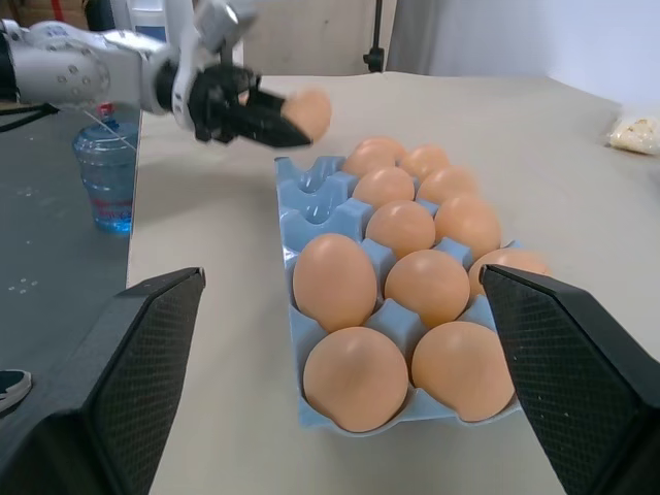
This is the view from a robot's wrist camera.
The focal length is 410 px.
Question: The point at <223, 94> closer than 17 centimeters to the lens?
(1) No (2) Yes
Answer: (1) No

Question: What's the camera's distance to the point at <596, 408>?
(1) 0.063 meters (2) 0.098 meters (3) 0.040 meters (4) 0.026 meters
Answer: (1) 0.063 meters

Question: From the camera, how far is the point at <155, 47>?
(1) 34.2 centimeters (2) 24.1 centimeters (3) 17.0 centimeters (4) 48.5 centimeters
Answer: (1) 34.2 centimeters

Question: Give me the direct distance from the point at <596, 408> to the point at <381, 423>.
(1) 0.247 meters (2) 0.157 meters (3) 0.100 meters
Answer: (3) 0.100 meters

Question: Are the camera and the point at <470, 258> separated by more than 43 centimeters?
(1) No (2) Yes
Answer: (1) No

